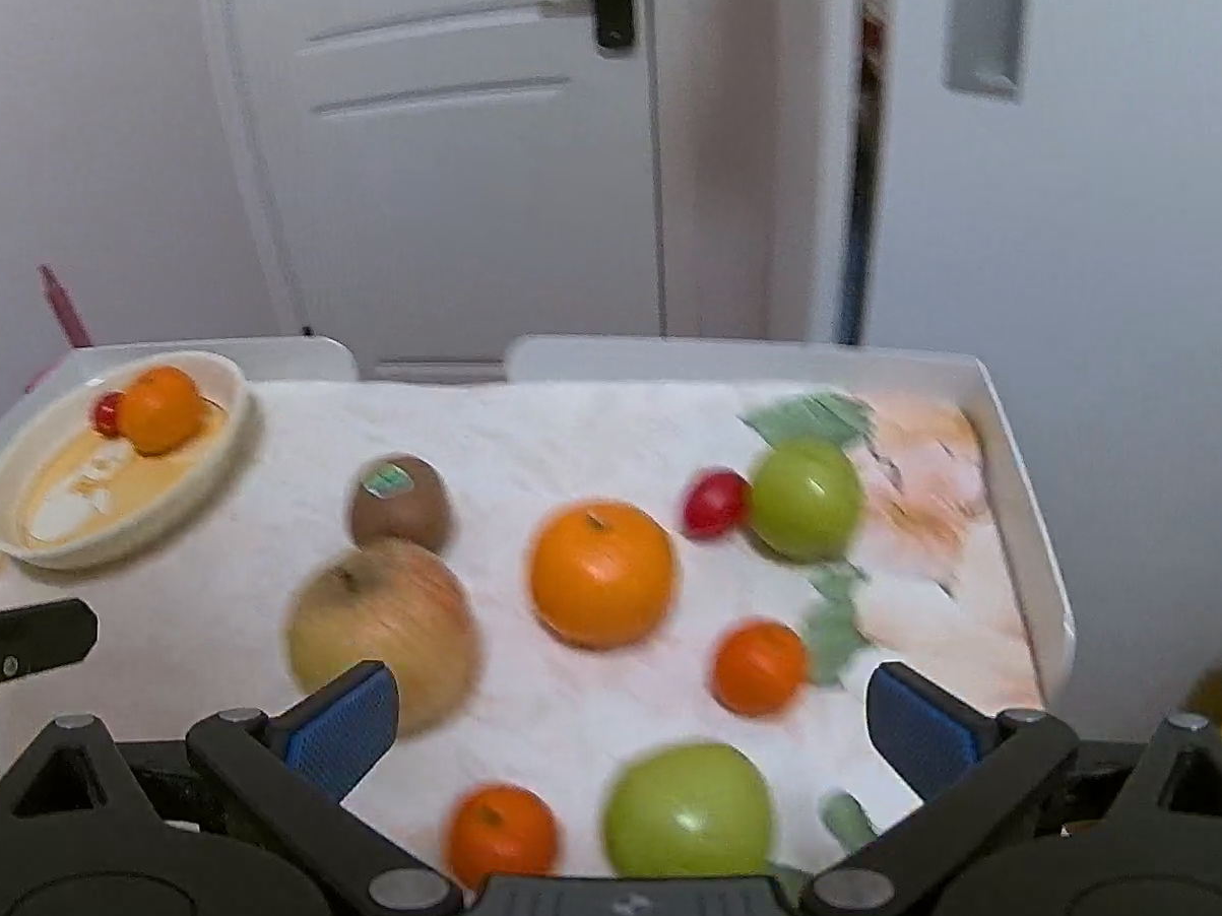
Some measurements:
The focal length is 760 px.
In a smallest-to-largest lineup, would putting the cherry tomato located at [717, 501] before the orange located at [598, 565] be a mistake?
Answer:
no
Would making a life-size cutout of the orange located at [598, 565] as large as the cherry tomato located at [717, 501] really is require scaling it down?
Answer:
yes
